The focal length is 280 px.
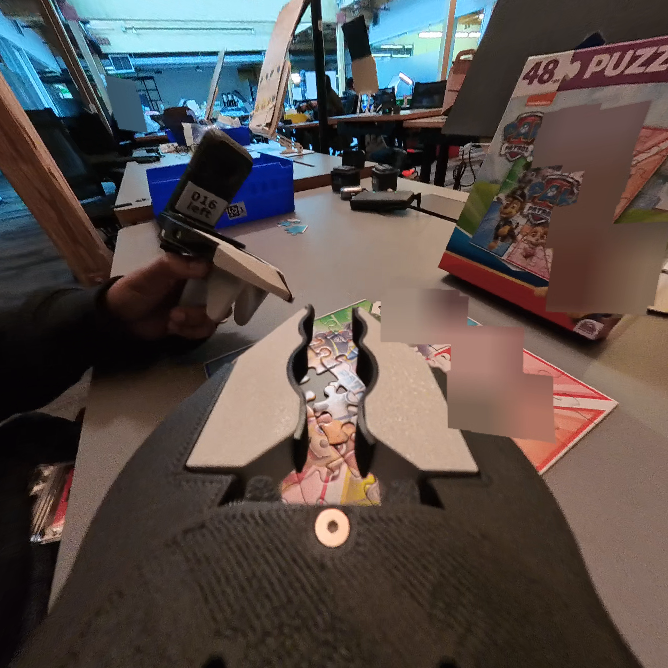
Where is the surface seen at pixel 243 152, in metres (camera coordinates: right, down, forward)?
(-0.083, -0.166, 0.256)

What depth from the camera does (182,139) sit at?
2.13 m

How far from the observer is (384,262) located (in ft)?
1.38

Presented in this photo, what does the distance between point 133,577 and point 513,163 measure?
1.268 ft

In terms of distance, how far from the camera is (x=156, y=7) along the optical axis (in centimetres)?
453.3

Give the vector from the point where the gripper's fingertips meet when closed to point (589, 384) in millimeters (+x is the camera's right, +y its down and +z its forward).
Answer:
(207, 55, 74)

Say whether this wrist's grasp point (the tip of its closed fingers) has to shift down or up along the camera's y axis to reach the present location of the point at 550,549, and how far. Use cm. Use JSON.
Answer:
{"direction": "down", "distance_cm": 5.3}

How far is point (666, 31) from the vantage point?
0.783ft

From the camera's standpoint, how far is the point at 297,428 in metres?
0.07

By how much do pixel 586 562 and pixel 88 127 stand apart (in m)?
4.77

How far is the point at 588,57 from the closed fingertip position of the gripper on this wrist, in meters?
0.31

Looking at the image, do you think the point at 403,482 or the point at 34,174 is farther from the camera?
the point at 34,174

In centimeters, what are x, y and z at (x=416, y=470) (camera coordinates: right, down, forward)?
(1.9, 3.1, 6.3)

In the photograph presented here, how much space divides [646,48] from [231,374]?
0.37 metres

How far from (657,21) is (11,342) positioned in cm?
64.1

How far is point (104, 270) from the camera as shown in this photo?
1671mm

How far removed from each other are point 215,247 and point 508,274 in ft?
0.94

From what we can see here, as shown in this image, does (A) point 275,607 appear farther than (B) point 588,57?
No

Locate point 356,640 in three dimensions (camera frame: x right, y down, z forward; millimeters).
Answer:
(3, 42, 38)

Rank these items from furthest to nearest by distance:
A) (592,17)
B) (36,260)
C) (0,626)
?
1. (36,260)
2. (592,17)
3. (0,626)

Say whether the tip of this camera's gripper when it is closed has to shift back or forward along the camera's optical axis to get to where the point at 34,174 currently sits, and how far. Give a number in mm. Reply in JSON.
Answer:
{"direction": "forward", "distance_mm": 1170}

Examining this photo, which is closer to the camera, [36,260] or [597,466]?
[597,466]

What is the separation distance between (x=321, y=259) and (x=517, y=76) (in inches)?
12.74

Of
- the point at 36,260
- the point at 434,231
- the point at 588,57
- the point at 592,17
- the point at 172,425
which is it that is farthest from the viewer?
the point at 36,260

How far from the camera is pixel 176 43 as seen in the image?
15.925ft

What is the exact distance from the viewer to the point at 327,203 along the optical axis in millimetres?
690

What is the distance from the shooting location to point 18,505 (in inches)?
8.86
